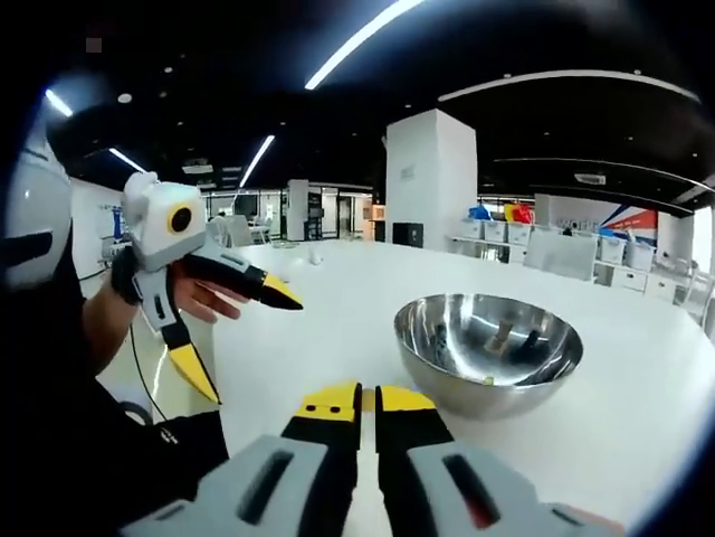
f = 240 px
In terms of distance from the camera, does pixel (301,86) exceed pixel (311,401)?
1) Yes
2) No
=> 1) Yes
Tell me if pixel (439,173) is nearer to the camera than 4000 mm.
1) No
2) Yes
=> 2) Yes
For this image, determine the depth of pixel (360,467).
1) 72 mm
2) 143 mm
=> 2) 143 mm
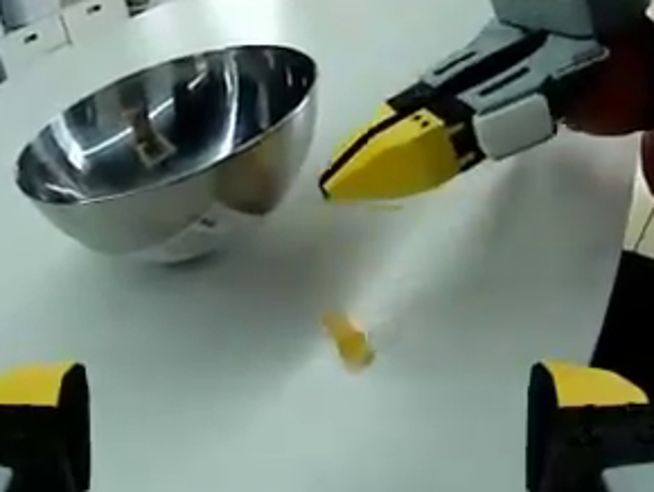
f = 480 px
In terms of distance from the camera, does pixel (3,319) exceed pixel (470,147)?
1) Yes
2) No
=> 1) Yes
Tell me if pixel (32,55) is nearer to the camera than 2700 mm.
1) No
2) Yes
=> 2) Yes
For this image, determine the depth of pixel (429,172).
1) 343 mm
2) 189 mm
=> 2) 189 mm
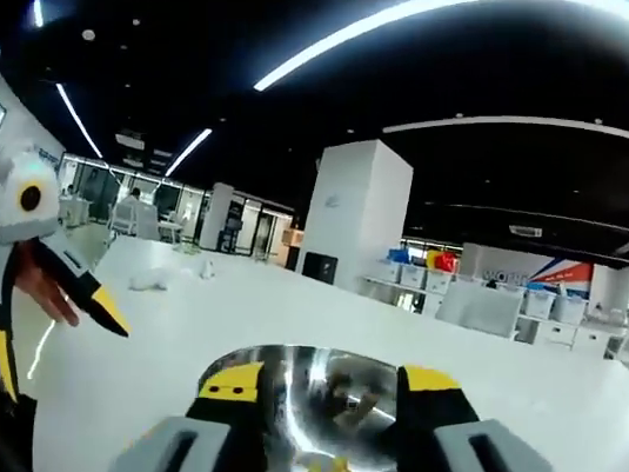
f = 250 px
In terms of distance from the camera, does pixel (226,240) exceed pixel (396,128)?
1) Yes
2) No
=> 1) Yes
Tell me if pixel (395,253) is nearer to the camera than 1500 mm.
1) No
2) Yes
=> 1) No
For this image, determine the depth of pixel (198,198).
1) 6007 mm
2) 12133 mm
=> 1) 6007 mm
